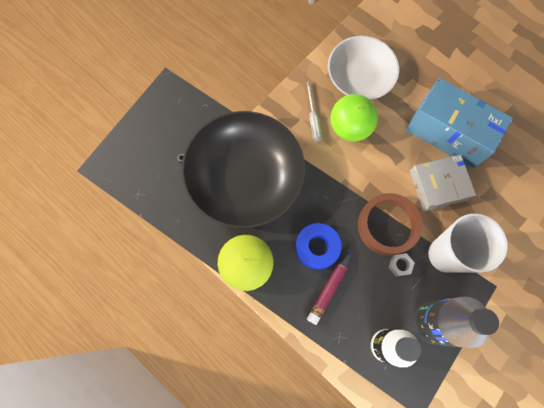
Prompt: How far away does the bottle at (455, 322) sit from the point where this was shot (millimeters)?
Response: 588 mm

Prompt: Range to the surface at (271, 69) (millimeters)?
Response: 1642 mm

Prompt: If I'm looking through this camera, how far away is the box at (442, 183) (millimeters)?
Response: 751 mm

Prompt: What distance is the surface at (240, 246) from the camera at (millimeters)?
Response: 675 mm

